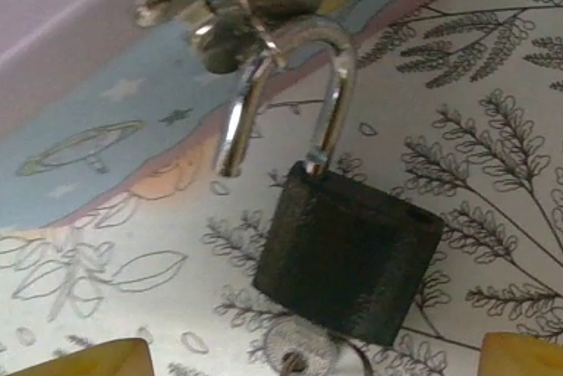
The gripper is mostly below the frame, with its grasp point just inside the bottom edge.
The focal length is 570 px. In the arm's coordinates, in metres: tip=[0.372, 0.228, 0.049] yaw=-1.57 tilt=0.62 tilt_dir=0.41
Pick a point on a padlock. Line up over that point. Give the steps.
Padlock: at (348, 253)
Going straight down, the gripper lands at: (341, 343)
Offset right in the picture ≈ 0.003 m
Offset up in the picture ≈ 0.018 m
Picture right, in the arm's axes = (cos(yaw), sin(yaw)) = (cos(-1.57), sin(-1.57)) = (0.001, -1.000)
Picture up, in the arm's axes = (-sin(yaw), cos(yaw)) = (1.000, 0.001)
Move = offset right * picture right + offset up * picture up = 0.003 * (0.001, -1.000) + 0.018 * (1.000, 0.001) = (0.018, -0.003) m
Target = tip + move = (0.372, 0.228) + (0.018, -0.003) = (0.390, 0.225) m
Length of the move = sqrt(0.018^2 + (-0.003)^2) = 0.018 m
Lined up before moving (within 0.02 m)? 0.018 < 0.02, so yes
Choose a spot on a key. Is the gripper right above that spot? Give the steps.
Key: at (302, 351)
Going straight down, the gripper lands at: (341, 343)
Offset right in the picture ≈ -0.012 m
Offset up in the picture ≈ -0.005 m
Picture right, in the arm's axes = (cos(yaw), sin(yaw)) = (cos(-1.57), sin(-1.57)) = (0.001, -1.000)
Picture up, in the arm's axes = (-sin(yaw), cos(yaw)) = (1.000, 0.001)
Move = offset right * picture right + offset up * picture up = -0.012 * (0.001, -1.000) + (-0.005) * (1.000, 0.001) = (-0.005, 0.012) m
Target = tip + move = (0.372, 0.228) + (-0.005, 0.012) = (0.367, 0.240) m
Length of the move = sqrt((-0.005)^2 + 0.012^2) = 0.013 m
Lined up (within 0.02 m)? 0.013 < 0.02, so yes
